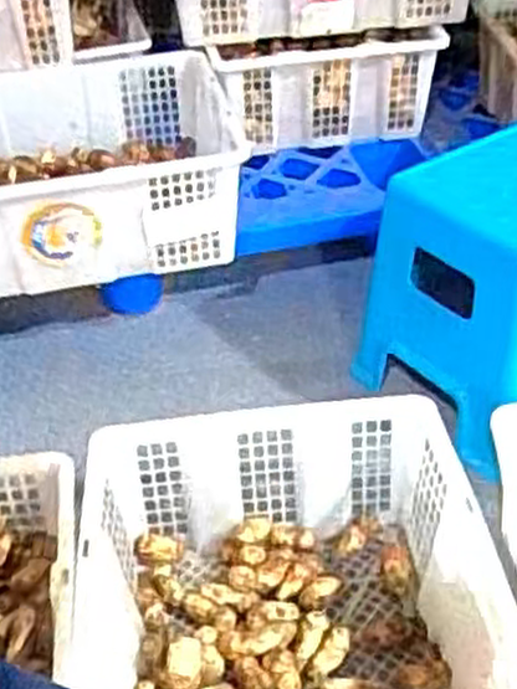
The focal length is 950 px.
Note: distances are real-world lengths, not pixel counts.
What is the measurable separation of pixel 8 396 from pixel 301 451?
0.47m

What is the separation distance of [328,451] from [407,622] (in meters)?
0.18

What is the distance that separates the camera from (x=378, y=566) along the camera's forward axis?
0.99 metres

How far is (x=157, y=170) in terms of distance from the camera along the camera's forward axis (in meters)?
1.10

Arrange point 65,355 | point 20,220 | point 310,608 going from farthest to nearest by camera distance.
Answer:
point 65,355 → point 20,220 → point 310,608

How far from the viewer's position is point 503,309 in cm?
101.6

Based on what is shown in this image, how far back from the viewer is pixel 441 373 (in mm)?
1125

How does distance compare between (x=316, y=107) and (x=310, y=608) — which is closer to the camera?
(x=310, y=608)

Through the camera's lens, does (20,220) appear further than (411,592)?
Yes

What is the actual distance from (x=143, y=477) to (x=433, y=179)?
0.47 meters

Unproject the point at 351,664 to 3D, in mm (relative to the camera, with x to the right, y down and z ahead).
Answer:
(87, 300, 893)

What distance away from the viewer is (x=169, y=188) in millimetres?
1125

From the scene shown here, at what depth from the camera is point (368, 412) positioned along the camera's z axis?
967 mm

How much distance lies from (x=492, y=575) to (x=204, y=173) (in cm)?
57.1

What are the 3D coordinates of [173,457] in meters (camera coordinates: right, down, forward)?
(-0.087, 0.115, 0.969)

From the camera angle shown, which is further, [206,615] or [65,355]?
[65,355]

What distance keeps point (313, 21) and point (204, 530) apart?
77.7 cm

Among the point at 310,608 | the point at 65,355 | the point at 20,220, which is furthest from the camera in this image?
the point at 65,355

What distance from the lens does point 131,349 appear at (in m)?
1.31

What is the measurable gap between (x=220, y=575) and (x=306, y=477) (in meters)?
0.13

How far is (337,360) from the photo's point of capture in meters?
1.26

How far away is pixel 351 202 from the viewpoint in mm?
1323

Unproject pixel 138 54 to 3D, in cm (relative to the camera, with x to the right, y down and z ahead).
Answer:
(-17.3, -41.9, 136.4)
